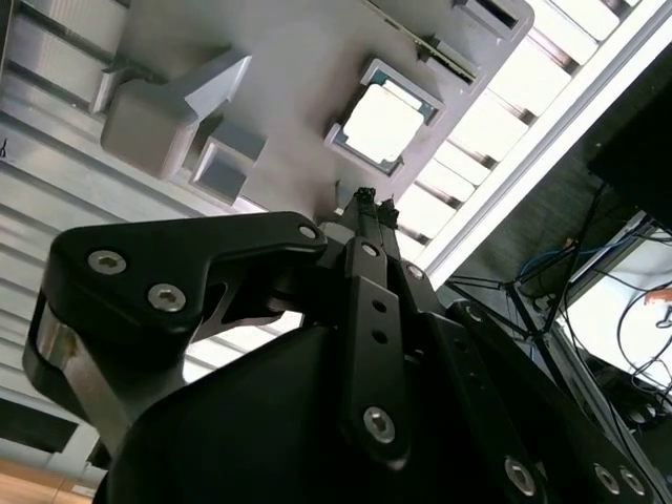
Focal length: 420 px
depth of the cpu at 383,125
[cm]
about 27.5cm
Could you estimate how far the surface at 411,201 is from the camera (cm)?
about 32.9cm
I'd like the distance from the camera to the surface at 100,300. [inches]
about 2.7in
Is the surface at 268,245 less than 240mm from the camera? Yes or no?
yes
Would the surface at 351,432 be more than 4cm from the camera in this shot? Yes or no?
yes
